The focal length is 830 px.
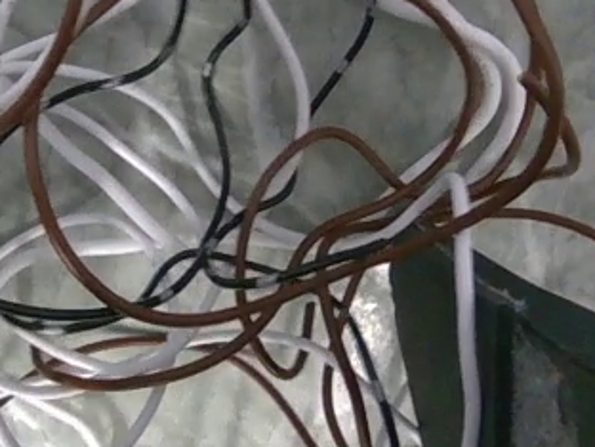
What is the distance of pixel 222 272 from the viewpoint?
15.5 cm

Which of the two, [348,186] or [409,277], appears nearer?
[409,277]

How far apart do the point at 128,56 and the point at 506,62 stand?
63 mm

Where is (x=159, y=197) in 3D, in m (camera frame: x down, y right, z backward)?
(-0.005, -0.025, -0.147)

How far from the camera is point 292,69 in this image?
13.8cm

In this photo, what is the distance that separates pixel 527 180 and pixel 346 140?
3.1cm

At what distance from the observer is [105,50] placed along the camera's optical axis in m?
0.133

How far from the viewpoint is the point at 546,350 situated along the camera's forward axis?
8.6 centimetres

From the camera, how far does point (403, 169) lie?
15.0 cm

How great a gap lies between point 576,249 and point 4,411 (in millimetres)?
115

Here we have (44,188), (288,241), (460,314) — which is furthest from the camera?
(288,241)

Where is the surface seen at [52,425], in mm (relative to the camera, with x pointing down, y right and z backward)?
(40, -50, -167)

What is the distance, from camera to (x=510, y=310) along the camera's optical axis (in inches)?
3.88

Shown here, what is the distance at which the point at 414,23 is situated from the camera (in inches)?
5.41

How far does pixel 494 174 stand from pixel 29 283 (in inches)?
3.40

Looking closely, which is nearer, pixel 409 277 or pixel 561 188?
pixel 409 277

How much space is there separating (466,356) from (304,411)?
83mm

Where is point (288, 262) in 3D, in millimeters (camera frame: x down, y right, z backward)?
(7, -2, -155)

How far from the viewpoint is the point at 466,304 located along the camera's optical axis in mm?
101

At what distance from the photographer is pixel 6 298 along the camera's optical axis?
0.152 meters

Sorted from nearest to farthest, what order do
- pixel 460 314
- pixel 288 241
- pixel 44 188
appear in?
pixel 460 314, pixel 44 188, pixel 288 241

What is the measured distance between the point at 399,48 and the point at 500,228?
40 mm
